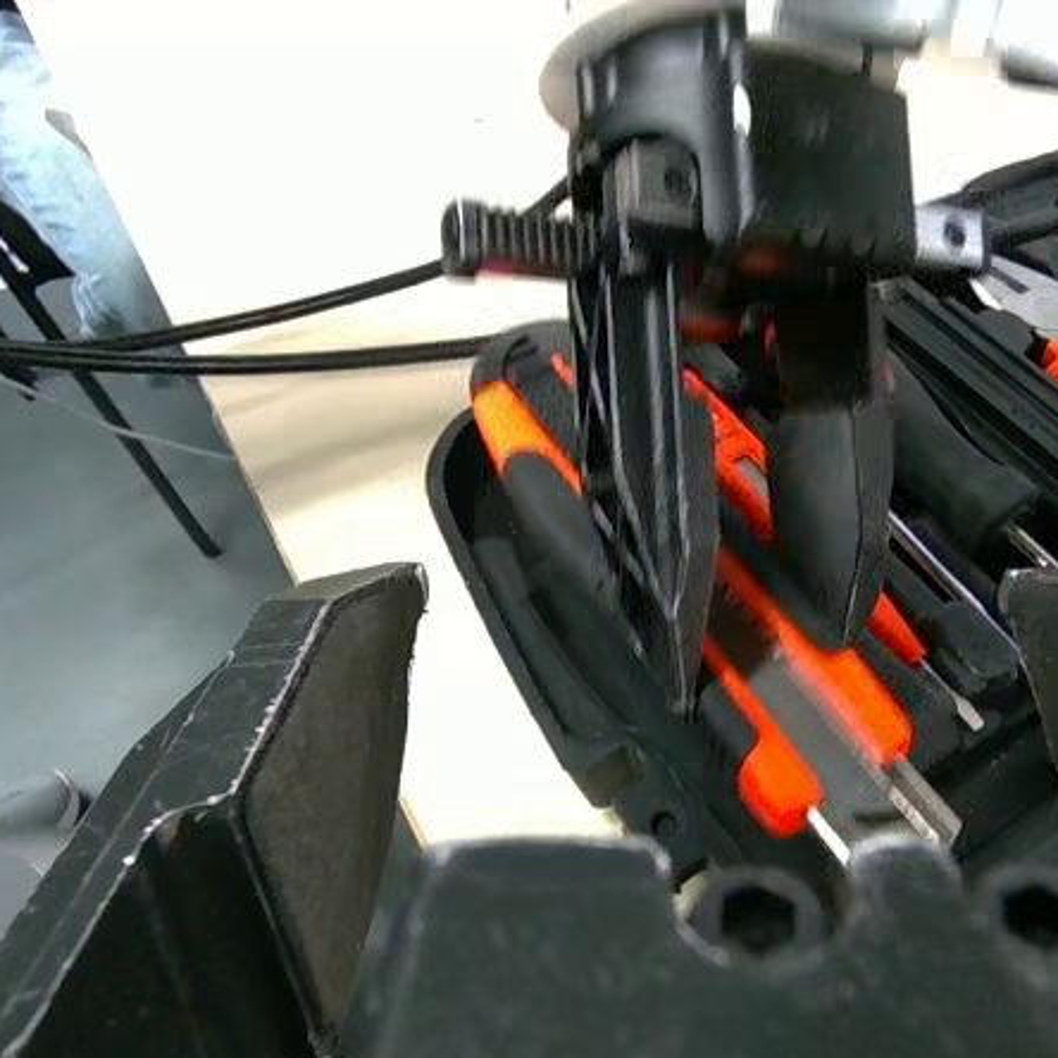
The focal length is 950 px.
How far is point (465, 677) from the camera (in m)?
0.225
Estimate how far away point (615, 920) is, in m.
0.047
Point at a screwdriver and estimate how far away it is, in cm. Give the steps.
Position in the image: (980, 501)
Edge pixels: (929, 511), (983, 454)
Apparent size = sqrt((983 - 929)^2 + (511 - 454)^2) = 79 px
Real size: about 1.9 cm
Distance from the camera = focal length * real size / apparent size = 950 * 1.9 / 79 = 22.8 cm
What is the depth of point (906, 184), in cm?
15.3
